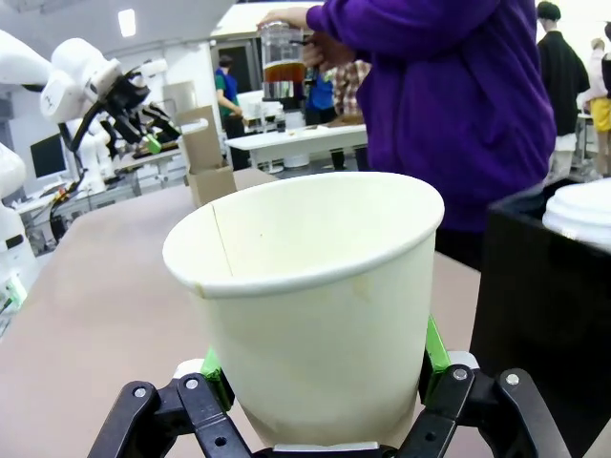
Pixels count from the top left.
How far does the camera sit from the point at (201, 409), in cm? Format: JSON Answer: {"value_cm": 8.5}
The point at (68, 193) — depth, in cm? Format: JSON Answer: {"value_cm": 212.5}
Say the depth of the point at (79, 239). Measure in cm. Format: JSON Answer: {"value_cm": 71.2}
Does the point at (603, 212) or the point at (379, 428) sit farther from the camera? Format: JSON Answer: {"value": "point at (603, 212)"}
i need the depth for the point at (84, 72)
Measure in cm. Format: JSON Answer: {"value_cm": 53.2}
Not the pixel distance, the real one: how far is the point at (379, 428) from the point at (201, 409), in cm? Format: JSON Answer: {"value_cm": 5.5}
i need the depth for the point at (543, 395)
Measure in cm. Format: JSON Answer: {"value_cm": 14.9}
